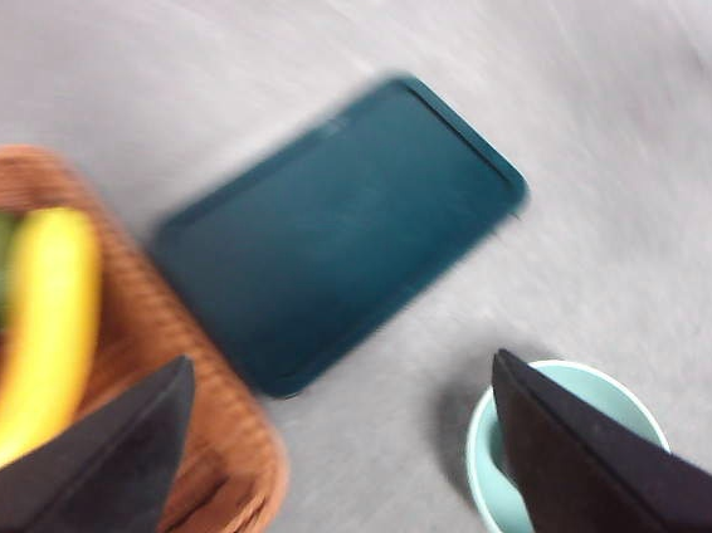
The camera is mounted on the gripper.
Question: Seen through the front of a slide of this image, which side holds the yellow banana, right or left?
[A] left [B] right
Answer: [A]

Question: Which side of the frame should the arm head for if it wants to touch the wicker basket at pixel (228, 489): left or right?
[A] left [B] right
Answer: [A]

